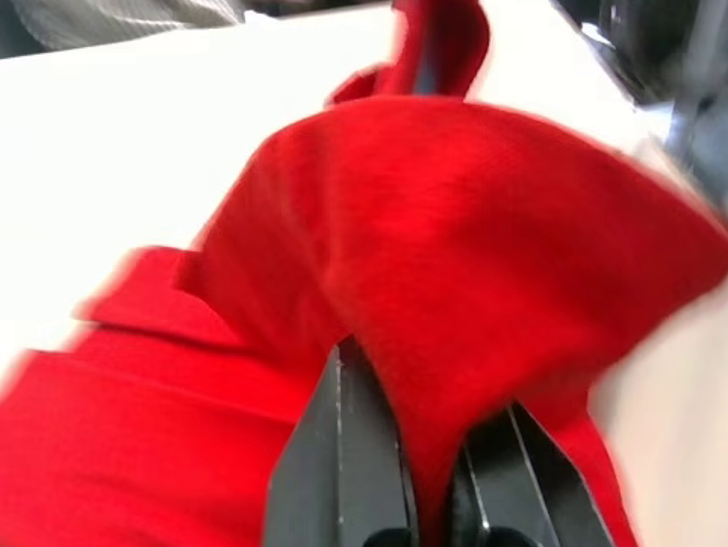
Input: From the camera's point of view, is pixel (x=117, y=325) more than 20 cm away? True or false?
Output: True.
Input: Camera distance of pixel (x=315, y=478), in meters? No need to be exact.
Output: 0.06 m.
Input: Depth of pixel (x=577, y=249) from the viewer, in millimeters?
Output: 74 mm.
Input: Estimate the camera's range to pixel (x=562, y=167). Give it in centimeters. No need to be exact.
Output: 7 cm.
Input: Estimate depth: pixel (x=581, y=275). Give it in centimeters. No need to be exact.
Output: 8 cm.
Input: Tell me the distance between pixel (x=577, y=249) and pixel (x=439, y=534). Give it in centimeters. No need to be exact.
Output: 4 cm.
